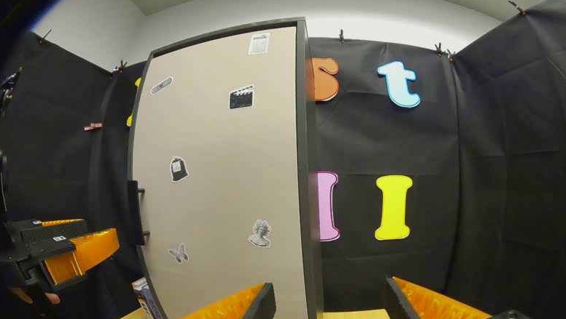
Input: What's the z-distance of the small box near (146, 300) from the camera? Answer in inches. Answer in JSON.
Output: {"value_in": 17.2}
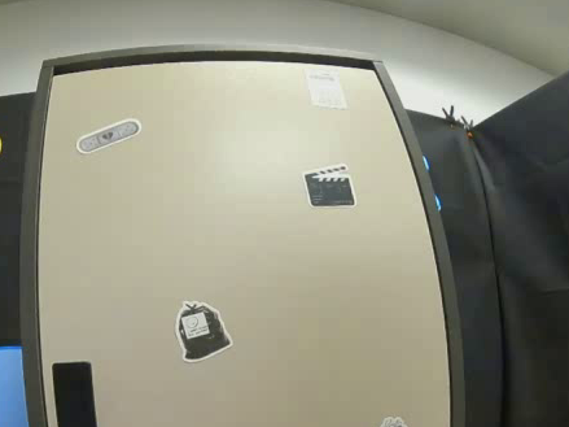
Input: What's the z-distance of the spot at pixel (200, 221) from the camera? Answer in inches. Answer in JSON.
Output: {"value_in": 14.0}
